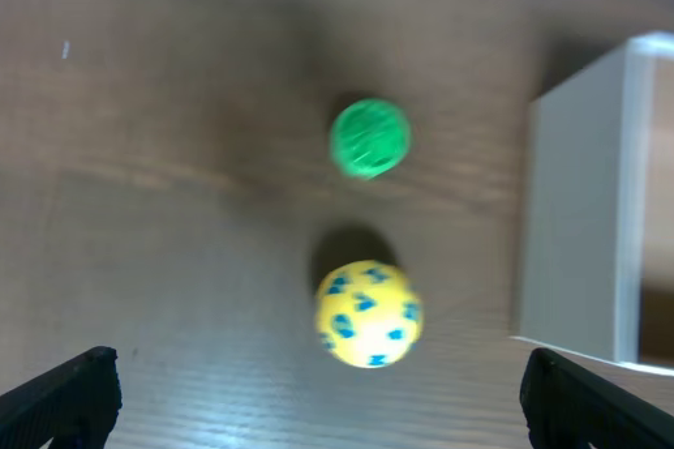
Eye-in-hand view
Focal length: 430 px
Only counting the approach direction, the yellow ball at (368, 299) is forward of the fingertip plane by 5.1 inches.
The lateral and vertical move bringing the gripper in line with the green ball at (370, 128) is 1.5 inches to the right and 0.0 inches up.
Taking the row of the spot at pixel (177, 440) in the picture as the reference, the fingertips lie above it.
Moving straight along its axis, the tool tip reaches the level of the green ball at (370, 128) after 8.7 inches.
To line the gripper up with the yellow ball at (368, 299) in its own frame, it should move 1.2 inches to the right and 3.0 inches down.
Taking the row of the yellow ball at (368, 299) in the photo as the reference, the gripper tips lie below it.
